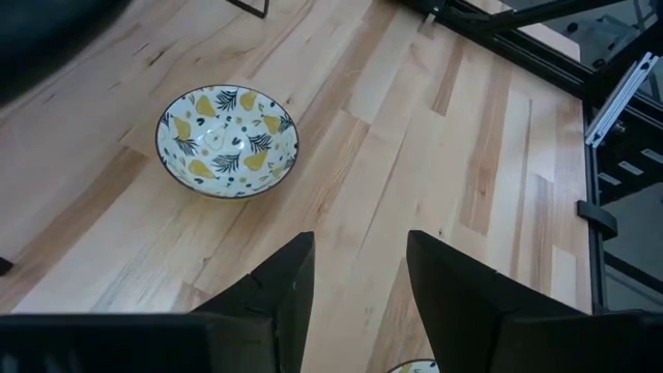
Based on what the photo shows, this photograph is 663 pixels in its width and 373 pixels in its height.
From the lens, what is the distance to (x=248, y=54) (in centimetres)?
42.7

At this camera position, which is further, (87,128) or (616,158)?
(616,158)

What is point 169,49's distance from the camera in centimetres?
39.7

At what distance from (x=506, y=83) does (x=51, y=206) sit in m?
0.626

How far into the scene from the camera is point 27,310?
0.241 metres

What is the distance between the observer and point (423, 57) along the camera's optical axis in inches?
20.83

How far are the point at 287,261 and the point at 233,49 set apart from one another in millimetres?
413

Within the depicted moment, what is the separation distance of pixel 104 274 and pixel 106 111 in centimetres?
16.8

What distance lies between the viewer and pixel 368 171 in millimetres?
388

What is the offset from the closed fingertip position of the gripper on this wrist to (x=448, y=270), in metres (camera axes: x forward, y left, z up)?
(-0.032, -0.016, 0.000)

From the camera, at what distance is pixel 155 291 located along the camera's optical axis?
26.9cm

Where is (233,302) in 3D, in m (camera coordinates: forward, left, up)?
(0.062, 0.019, -0.021)

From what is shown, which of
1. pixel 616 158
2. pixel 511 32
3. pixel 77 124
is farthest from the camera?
pixel 616 158

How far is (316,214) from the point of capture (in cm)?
34.3

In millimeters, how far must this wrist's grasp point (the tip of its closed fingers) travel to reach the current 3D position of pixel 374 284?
228

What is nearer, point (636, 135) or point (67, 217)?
point (67, 217)

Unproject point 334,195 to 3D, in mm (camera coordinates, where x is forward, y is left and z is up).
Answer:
(361, 0, -6)

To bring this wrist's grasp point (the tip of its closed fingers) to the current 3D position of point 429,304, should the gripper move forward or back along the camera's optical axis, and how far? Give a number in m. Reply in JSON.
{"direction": "back", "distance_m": 0.021}

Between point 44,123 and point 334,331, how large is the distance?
1.083 ft

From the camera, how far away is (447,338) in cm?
7.9

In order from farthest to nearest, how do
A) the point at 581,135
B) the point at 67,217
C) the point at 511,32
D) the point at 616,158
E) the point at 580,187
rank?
the point at 616,158 → the point at 511,32 → the point at 581,135 → the point at 580,187 → the point at 67,217

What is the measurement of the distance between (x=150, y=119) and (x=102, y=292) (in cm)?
17.5

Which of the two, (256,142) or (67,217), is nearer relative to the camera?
(67,217)

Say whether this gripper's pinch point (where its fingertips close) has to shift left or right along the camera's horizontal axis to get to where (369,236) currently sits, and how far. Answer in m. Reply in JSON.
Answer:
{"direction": "right", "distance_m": 0.026}

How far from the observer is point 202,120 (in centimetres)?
32.7

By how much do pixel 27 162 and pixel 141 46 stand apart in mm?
178

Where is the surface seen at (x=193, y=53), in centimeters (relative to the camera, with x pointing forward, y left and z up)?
(40.3, 17.0, 16.5)
